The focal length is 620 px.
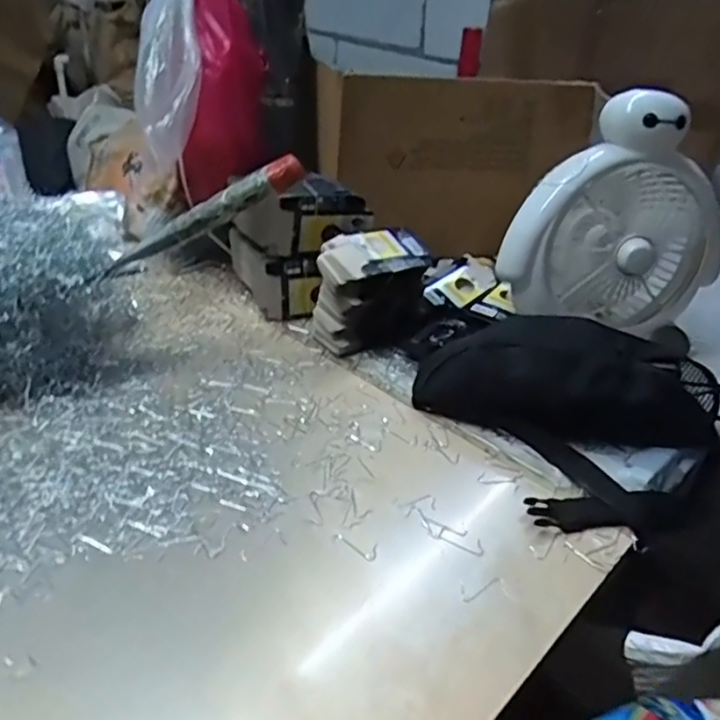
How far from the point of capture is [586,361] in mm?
573

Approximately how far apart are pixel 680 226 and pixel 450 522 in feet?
1.571

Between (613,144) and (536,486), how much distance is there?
36.3 cm

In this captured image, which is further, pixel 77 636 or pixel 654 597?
pixel 654 597

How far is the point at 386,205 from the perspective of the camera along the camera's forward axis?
97.9 cm

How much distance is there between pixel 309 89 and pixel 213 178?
0.541 feet

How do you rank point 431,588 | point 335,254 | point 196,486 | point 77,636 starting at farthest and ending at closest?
point 335,254, point 196,486, point 431,588, point 77,636

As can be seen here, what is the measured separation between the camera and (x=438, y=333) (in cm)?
75.6

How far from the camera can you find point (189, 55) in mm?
669

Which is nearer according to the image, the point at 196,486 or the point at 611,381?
the point at 196,486

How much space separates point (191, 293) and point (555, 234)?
1.458 feet

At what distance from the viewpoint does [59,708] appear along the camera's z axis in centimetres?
35.6

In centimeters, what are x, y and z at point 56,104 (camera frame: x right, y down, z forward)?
(-100.7, -84.7, 206.7)

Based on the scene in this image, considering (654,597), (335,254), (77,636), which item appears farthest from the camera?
(654,597)

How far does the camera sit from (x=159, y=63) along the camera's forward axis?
669 millimetres

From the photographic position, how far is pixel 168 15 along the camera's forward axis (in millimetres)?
666

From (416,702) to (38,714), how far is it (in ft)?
0.713

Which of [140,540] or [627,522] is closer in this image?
[140,540]

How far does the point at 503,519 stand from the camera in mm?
501

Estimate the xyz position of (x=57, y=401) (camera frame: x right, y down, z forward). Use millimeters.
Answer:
(-281, 39, 577)

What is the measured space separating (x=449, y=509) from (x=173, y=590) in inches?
8.62

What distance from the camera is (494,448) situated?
57.5cm

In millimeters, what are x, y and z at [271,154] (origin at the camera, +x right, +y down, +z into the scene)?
(-109, -255, 770)
